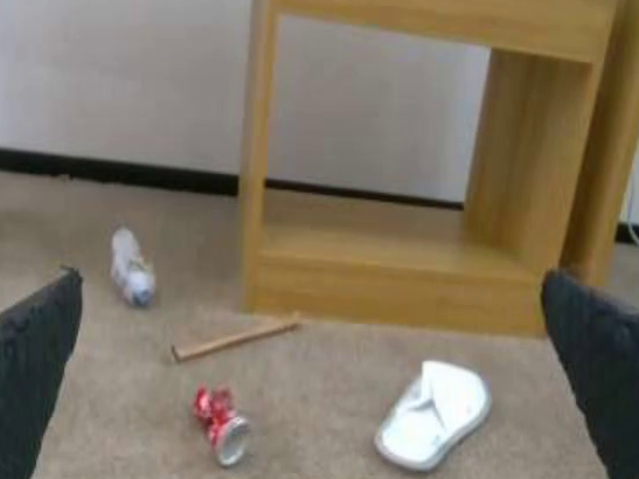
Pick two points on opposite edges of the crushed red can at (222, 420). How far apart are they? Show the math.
Actual size ≈ 9.4 cm
Edges: (207, 388), (240, 458)
Size in pixels = √((240 − 207)² + (458 − 388)²) = 77 px
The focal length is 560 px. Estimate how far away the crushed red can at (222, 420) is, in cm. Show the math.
Depth = focal length × actual size / size in pixels = 560 × 9.4 / 77 = 68.4 cm
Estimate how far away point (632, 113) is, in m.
0.960
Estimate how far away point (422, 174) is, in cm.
161.7
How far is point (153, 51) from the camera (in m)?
1.471
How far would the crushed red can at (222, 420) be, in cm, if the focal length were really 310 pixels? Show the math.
Depth = focal length × actual size / size in pixels = 310 × 9.4 / 77 = 37.8 cm
